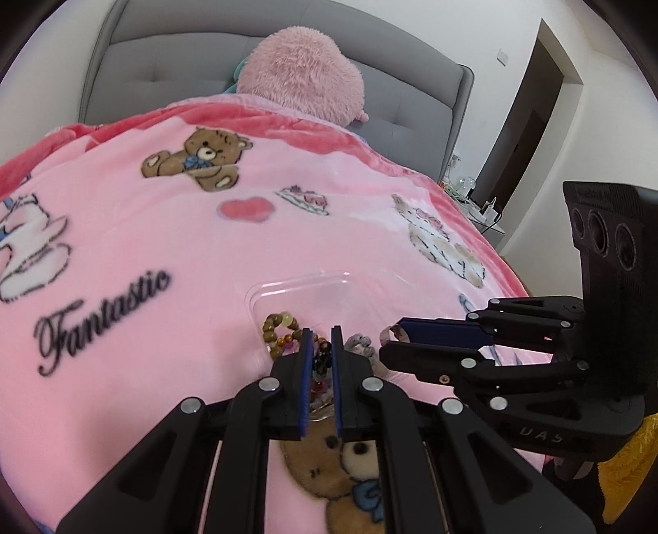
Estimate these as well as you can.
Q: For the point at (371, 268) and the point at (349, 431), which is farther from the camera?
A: the point at (371, 268)
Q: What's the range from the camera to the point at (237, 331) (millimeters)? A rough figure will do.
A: 208 mm
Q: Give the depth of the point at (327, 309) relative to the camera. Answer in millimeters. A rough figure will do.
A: 260 mm
